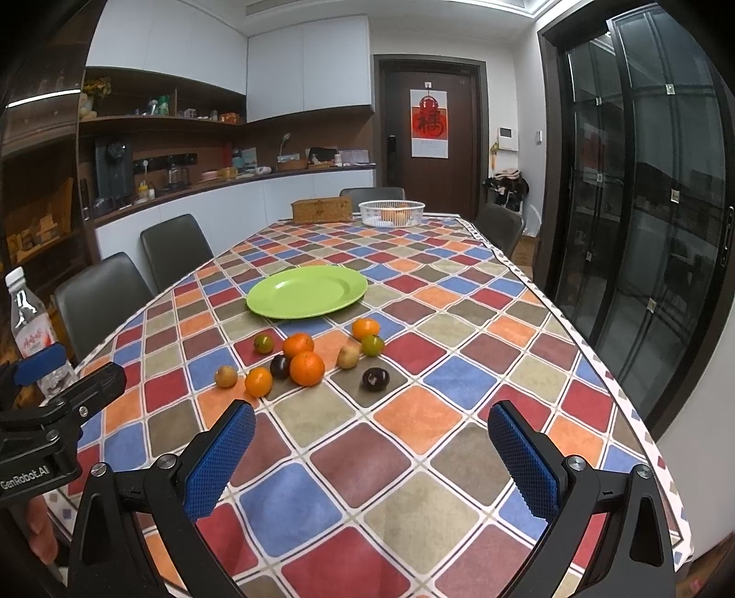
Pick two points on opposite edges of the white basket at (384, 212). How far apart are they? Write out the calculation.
True span ≈ 23.1 cm
Edge pixels: (360, 213), (422, 213)
Apparent span = 422 − 360 = 62 px
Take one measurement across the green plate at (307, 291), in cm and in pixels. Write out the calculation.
True span ≈ 21.7 cm
Edge pixels: (246, 301), (367, 282)
Apparent span = √((367 − 246)² + (301 − 282)²) = 122 px
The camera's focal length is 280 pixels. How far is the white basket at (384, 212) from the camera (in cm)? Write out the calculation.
Distance = focal length × true span ÷ apparent span = 280 × 23.1 ÷ 62 = 104.3 cm
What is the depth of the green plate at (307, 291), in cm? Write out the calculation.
Distance = focal length × true span ÷ apparent span = 280 × 21.7 ÷ 122 = 49.8 cm
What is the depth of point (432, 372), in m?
0.322
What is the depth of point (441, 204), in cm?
242.7
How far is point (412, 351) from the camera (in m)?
0.360
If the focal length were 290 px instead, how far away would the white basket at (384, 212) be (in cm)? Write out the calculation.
Distance = focal length × true span ÷ apparent span = 290 × 23.1 ÷ 62 = 108.0 cm
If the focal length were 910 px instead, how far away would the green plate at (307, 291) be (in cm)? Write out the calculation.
Distance = focal length × true span ÷ apparent span = 910 × 21.7 ÷ 122 = 161.9 cm
